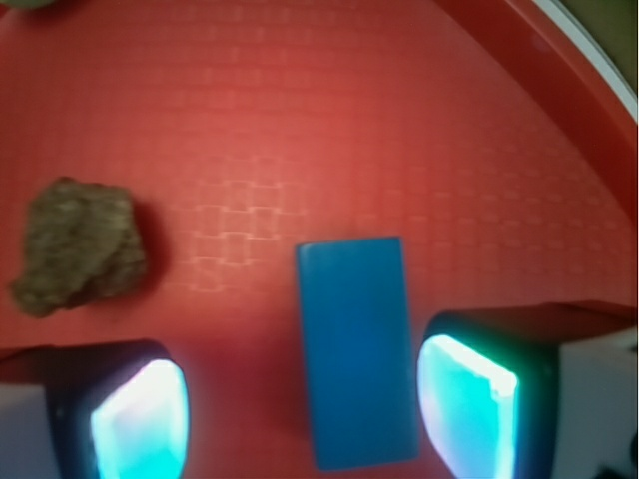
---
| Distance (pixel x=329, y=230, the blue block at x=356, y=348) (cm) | 3.8 |
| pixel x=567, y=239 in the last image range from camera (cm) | 10.7 |
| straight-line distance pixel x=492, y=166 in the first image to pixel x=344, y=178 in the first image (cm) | 5.0 |
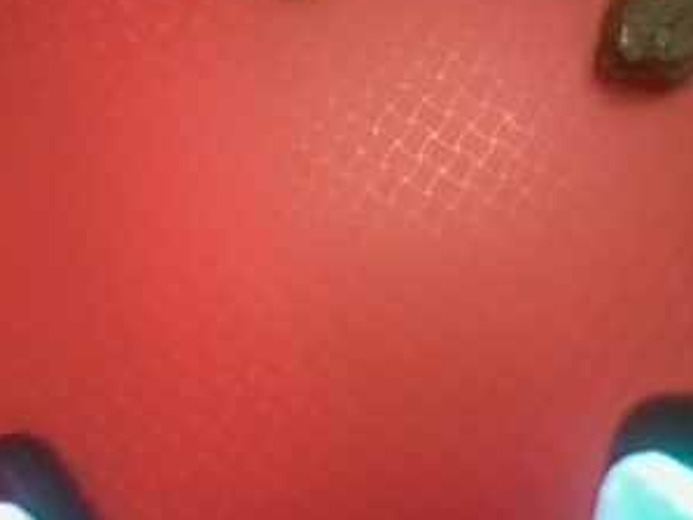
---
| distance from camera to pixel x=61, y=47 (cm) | 25.2 |
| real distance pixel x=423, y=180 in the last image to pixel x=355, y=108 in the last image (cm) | 3.2 |
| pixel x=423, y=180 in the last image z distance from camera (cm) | 24.4 |
